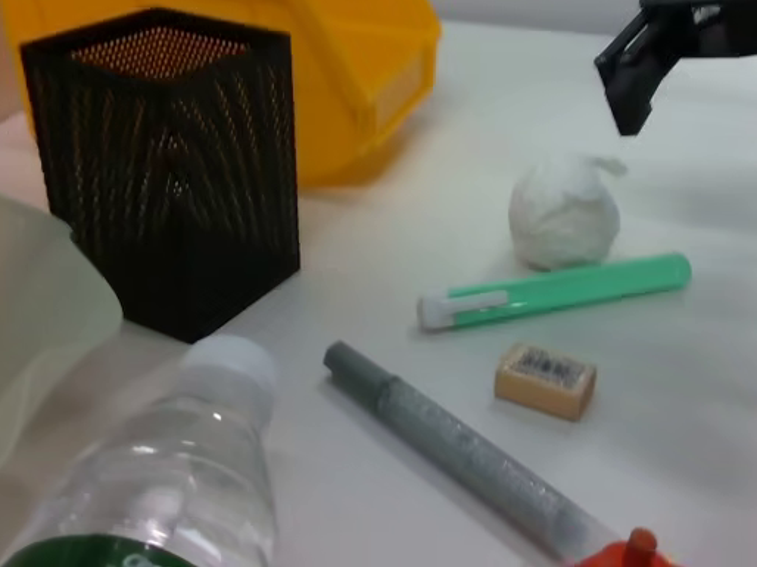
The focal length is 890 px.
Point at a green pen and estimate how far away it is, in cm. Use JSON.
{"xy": [554, 290], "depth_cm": 38.1}
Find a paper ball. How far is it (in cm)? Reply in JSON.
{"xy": [564, 215], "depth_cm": 38.5}
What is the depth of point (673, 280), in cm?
39.7
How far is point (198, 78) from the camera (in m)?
0.314
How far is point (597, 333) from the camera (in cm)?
37.0
